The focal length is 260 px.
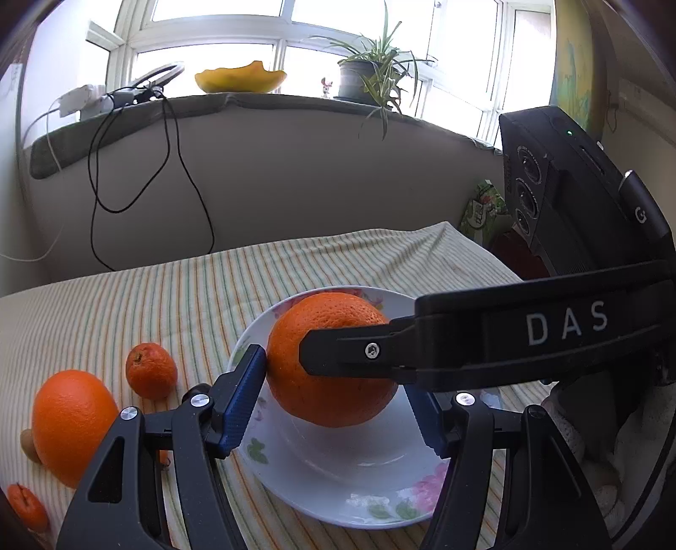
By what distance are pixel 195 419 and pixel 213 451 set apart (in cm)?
1.2

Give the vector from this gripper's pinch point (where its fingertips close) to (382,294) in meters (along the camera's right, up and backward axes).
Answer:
(0.041, 0.024, -0.086)

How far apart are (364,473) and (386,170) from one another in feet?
1.90

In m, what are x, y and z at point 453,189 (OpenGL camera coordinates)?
(0.356, 0.275, -0.680)

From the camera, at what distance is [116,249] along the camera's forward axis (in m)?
0.37

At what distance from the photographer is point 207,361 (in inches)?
6.83

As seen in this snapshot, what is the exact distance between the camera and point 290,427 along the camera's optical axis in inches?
5.22

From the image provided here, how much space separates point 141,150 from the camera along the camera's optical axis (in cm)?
30.3

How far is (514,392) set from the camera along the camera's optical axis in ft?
0.57

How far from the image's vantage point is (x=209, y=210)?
0.44 metres

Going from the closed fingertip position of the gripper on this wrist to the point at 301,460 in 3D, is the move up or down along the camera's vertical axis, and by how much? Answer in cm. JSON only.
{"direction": "down", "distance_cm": 6.0}

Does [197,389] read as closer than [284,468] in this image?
No

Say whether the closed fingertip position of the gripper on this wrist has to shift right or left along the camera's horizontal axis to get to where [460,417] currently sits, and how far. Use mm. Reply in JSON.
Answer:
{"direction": "right", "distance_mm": 41}

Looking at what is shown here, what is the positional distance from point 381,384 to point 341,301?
1.89 inches

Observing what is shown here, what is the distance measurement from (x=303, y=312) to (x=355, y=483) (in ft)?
0.32

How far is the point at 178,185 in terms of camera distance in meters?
0.38

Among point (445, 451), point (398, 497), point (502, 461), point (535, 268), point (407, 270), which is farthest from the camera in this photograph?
point (535, 268)

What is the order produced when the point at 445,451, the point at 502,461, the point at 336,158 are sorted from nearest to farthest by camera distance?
the point at 445,451 < the point at 502,461 < the point at 336,158

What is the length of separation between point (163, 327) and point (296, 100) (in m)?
0.42

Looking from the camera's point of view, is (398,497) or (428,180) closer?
(398,497)

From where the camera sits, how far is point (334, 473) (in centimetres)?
11.3

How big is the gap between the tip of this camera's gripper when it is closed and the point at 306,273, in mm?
155

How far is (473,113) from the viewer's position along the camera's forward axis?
4.573ft

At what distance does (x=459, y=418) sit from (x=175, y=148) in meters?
0.49

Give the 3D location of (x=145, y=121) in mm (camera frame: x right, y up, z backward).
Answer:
(-305, 261, -279)

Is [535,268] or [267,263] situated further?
[535,268]

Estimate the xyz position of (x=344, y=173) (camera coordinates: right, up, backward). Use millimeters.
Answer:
(25, 229, -519)
